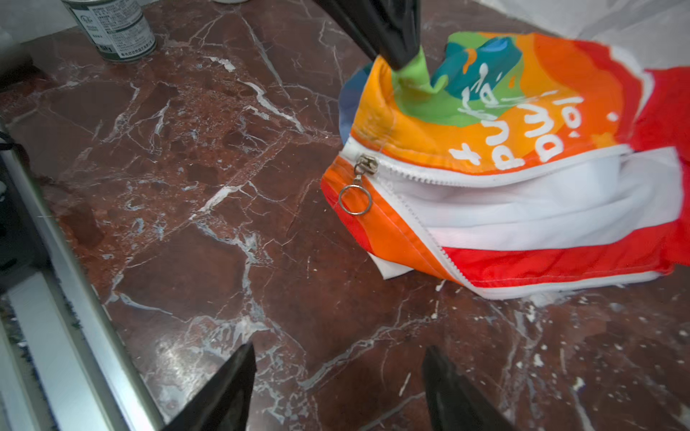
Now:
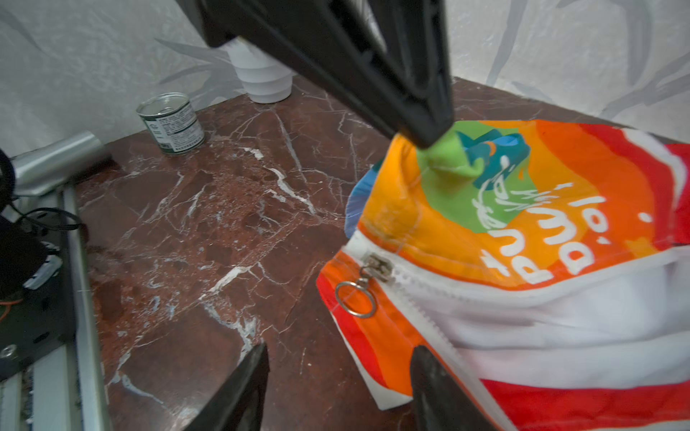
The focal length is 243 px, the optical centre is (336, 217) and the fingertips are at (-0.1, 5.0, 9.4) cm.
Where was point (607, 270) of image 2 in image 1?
[572, 157]
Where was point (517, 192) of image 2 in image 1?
[507, 99]
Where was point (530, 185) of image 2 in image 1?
[519, 92]
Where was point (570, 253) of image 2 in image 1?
[544, 144]
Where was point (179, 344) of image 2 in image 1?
[176, 262]
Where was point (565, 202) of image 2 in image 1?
[550, 100]
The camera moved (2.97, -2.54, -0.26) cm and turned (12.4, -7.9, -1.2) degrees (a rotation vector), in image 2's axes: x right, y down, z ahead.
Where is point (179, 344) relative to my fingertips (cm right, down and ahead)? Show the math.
Match in image 1: (176, 262)
Lens distortion: small, but non-square pixels can throw off triangulation
Estimated depth ≈ 20.8 cm
Right of the camera ≈ -13.4 cm
Down from the camera ≈ 10.2 cm
From the fingertips = (right, down, depth) − fingertips = (-13.4, 10.2, 20.8) − (-0.1, 5.0, 9.4) = (-13.3, 5.2, 11.4) cm
Is that point where the fingertips would close? no
